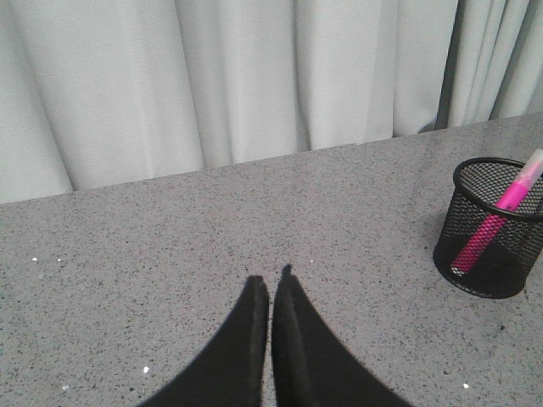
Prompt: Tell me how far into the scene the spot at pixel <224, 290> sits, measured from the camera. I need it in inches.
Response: 14.9 in, roughly.

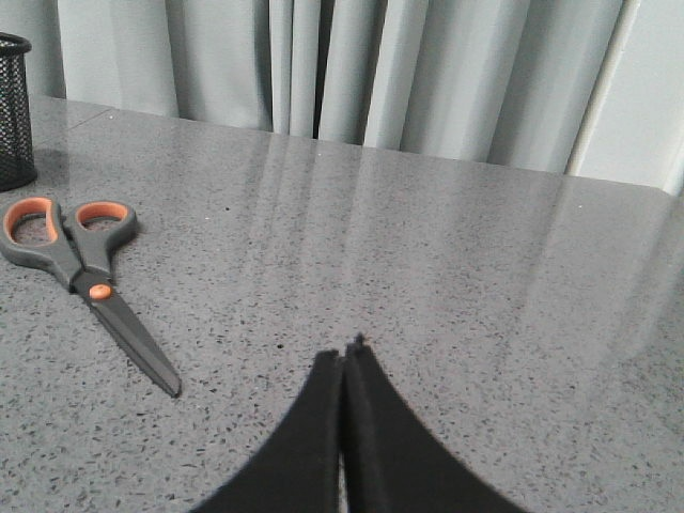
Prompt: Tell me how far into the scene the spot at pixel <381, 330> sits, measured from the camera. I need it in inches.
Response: 11.2 in, roughly.

